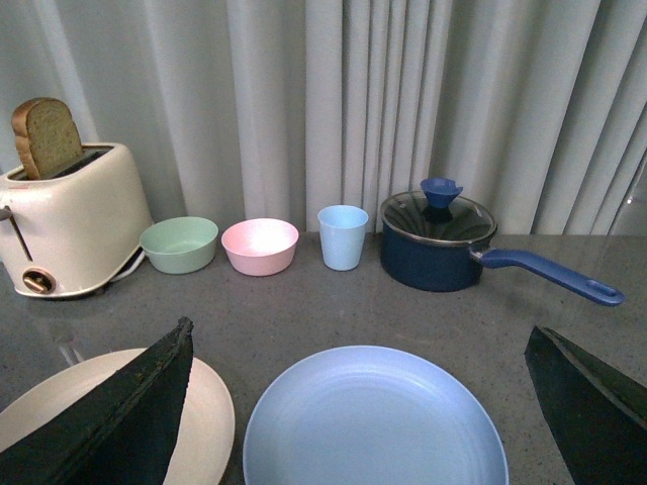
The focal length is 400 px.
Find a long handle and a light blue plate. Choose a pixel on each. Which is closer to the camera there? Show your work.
Long handle: at (551, 276), depth ≈ 45.8 cm
Light blue plate: at (374, 418), depth ≈ 38.8 cm
Compare the depths: 38.8 < 45.8
Closer to the camera: light blue plate
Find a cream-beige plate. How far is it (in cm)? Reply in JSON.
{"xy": [207, 405], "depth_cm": 38.2}
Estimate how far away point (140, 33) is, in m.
0.577
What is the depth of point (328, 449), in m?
0.360
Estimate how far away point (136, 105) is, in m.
0.644
